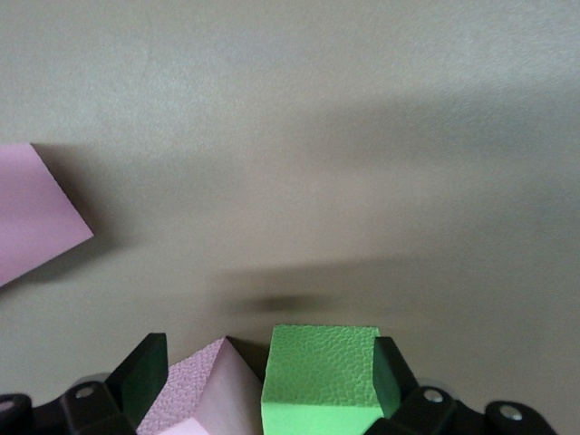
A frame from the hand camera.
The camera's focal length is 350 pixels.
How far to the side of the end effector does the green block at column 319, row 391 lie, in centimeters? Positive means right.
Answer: 2.2
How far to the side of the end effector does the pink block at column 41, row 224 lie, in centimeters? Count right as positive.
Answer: -11.3
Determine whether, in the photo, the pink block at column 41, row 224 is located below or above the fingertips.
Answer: above
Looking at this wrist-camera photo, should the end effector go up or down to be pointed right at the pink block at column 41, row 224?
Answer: up
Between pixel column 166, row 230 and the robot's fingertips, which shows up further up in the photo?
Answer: pixel column 166, row 230
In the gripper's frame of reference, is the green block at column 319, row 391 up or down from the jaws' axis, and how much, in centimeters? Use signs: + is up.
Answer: -1.3
